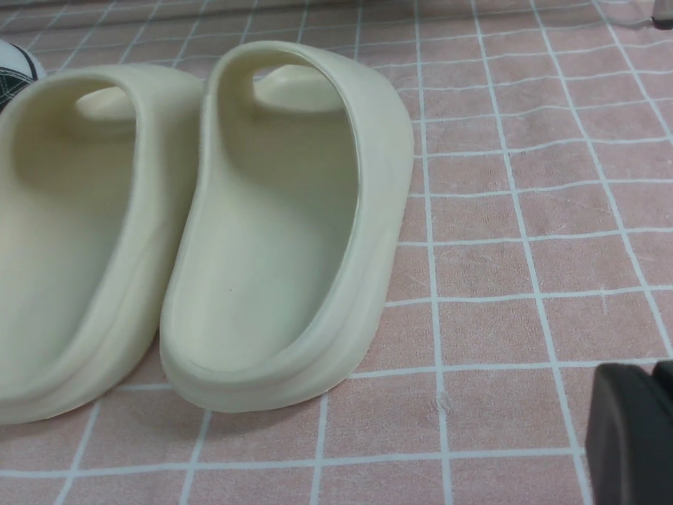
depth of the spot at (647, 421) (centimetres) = 9.5
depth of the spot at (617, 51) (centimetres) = 44.0
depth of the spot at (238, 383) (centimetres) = 24.7
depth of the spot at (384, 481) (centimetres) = 23.6
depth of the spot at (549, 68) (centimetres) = 43.5
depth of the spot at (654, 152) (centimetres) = 35.3
